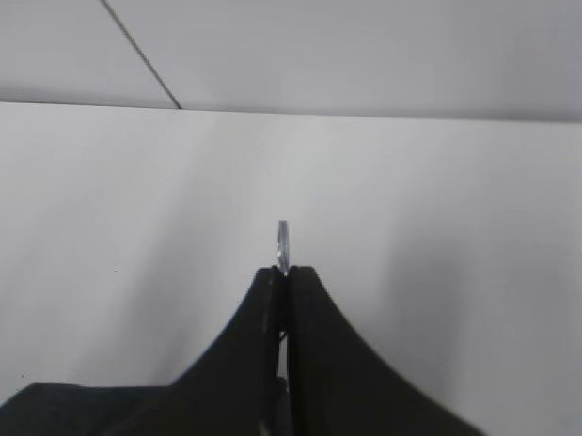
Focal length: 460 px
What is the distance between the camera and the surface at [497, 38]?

0.268 m.

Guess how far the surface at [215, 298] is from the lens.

The surface at [215, 298] sits about 0.319 m away.

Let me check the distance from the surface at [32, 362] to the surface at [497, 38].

The distance is about 0.379 m.

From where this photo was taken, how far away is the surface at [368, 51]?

About 0.302 m from the camera.

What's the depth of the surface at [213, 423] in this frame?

Maybe 0.060 m.

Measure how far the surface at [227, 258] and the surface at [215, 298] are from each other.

They're about 0.029 m apart.

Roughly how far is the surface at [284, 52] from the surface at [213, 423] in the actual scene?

roughly 0.300 m

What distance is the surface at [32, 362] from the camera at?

I'd estimate 0.340 m.

